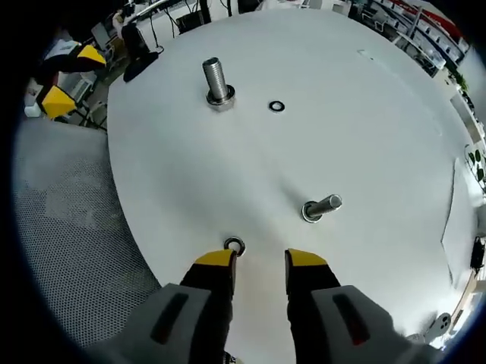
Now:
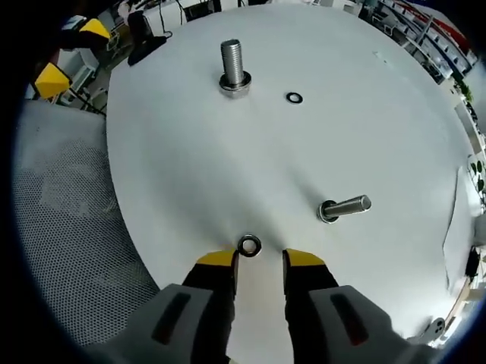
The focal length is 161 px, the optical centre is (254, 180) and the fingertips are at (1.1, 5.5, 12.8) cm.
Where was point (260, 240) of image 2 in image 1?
[243, 242]
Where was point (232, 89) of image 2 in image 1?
[218, 104]
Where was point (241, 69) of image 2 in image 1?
[224, 84]
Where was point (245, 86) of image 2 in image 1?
[230, 99]
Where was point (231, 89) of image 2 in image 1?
[217, 103]
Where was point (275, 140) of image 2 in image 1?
[258, 148]
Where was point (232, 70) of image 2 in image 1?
[216, 87]
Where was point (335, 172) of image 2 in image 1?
[317, 174]
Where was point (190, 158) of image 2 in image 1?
[184, 168]
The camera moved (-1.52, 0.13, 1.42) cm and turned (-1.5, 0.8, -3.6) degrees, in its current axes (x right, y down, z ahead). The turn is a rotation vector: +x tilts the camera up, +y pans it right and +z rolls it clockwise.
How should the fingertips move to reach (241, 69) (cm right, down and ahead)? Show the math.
Match in image 1: (224, 84)
Lens distortion: too large to triangulate
Depth ≈ 13.5 cm
Right of the camera ≈ -1.3 cm
Down from the camera ≈ -11.4 cm
Offset = (right, down, depth) − fingertips = (-1.3, -11.4, 13.5) − (1.1, 5.5, 12.8) = (-2.4, -16.9, 0.7) cm
Between the fingers? no
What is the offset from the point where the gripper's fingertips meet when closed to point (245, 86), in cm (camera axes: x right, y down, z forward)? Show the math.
Match in image 1: (230, 99)
Lens distortion: too large to triangulate
Depth ≈ 15.2 cm
Right of the camera ≈ -0.9 cm
Down from the camera ≈ -10.3 cm
Offset = (right, down, depth) − fingertips = (-0.9, -10.3, 15.2) − (1.1, 5.5, 12.8) = (-2.0, -15.8, 2.4) cm
Between the fingers? no
